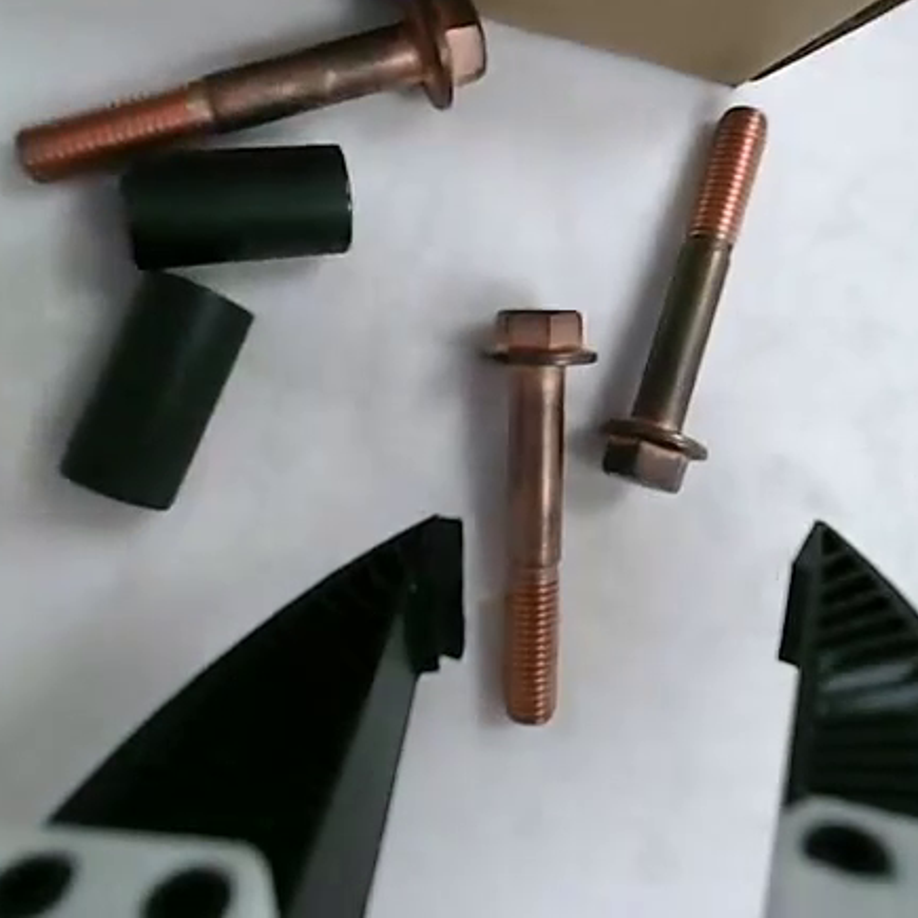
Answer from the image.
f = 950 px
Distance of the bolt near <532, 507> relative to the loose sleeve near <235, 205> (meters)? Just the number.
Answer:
0.074
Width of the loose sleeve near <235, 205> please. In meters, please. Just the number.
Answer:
0.018
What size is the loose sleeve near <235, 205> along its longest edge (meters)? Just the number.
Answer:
0.035
